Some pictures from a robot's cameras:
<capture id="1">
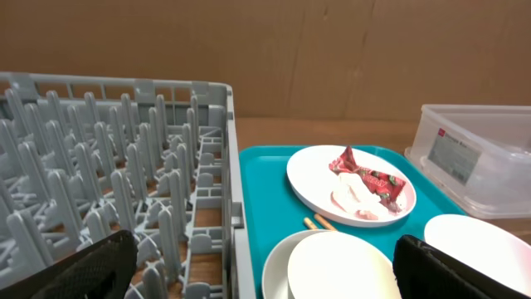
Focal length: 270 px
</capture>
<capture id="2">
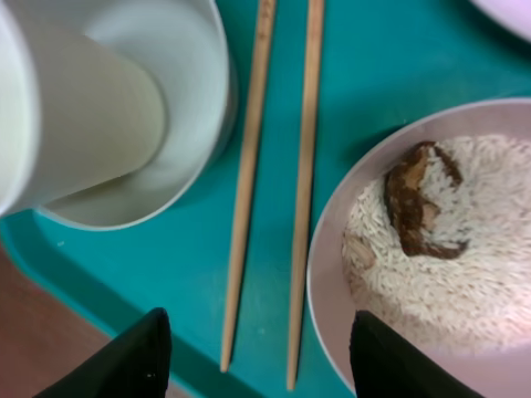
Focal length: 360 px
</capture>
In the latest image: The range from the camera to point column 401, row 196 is 5.1 in.
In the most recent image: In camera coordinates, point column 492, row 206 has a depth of 5.2 in.
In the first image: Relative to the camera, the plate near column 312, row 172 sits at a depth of 16.5 in.
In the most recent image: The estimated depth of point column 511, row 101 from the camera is 4.3 in.
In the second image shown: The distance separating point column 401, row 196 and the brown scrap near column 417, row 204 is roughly 0.3 in.
